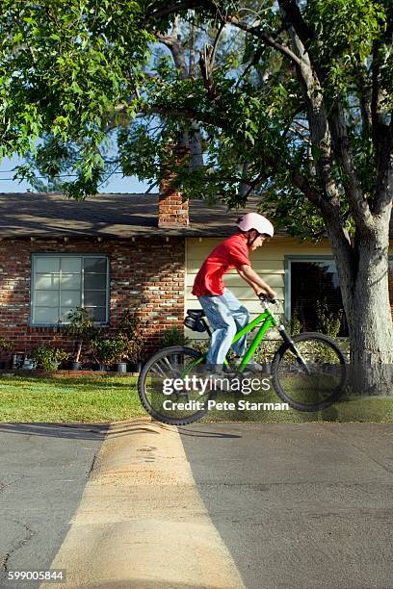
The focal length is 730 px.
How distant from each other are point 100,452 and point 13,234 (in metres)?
10.2

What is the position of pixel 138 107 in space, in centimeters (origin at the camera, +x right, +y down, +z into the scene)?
(-90, -288, 1128)

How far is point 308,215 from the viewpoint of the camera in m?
14.4

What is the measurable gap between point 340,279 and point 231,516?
7.17 meters

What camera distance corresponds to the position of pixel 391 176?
36.7 ft

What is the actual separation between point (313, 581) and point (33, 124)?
7.04 metres

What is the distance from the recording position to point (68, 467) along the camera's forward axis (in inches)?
251

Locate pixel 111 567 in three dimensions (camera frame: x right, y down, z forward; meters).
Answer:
(-0.43, 1.39, 3.72)

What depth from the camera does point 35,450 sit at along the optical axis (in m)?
7.08

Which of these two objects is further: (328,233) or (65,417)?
(328,233)

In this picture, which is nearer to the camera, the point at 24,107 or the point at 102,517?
the point at 102,517

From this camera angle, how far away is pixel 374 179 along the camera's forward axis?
1244 centimetres

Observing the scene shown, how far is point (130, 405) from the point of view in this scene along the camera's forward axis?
1045cm

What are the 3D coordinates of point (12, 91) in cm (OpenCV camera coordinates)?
(-241, -265, 959)

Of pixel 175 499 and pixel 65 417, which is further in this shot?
pixel 65 417

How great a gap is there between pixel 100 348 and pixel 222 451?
30.9 feet

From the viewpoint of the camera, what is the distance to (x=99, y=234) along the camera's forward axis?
643 inches

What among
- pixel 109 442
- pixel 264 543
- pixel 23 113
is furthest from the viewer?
pixel 23 113

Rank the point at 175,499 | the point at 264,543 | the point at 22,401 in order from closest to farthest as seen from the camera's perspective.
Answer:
the point at 264,543, the point at 175,499, the point at 22,401

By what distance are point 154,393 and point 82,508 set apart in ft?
7.31

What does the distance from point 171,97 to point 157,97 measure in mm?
246

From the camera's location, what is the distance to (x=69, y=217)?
1836 centimetres

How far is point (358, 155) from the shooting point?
12.8m
